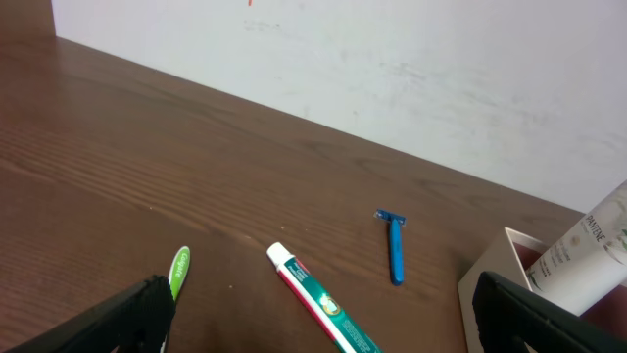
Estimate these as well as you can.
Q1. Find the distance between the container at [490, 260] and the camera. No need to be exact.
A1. It's roughly 30 cm from the lens.

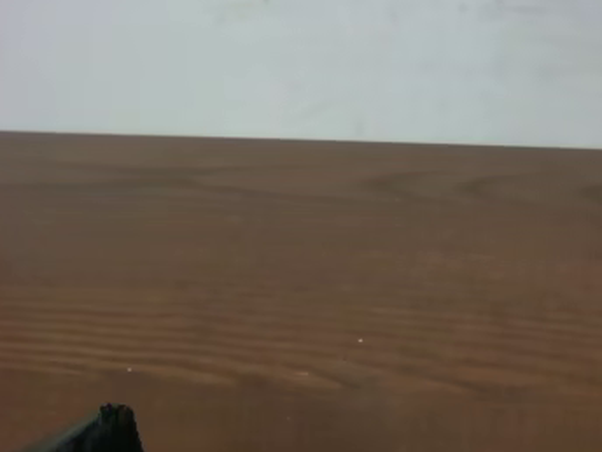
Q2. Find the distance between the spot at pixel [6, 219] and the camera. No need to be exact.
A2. It's roughly 52 cm from the lens.

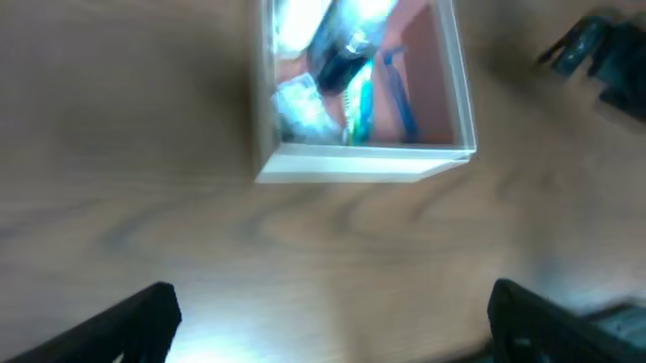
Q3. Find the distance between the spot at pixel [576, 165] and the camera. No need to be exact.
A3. It's roughly 49 cm from the lens.

